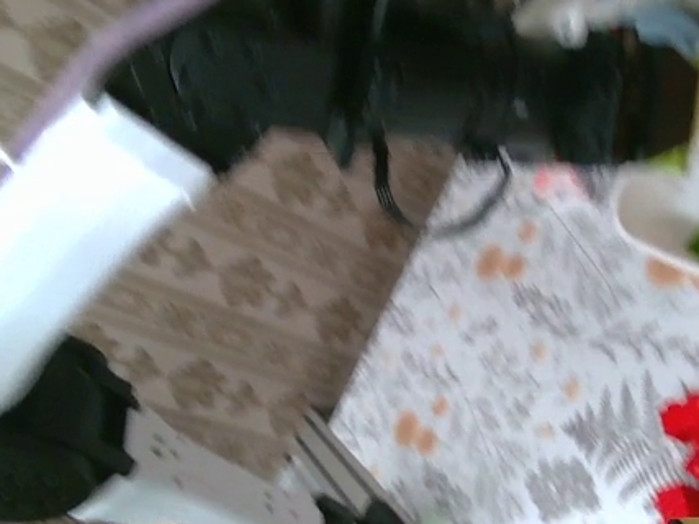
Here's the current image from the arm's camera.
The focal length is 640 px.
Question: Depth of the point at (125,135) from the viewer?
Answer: 24.8 centimetres

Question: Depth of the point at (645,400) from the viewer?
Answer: 45.9 centimetres

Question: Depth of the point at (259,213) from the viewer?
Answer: 78.9 centimetres

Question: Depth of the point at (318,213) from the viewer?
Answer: 81.9 centimetres

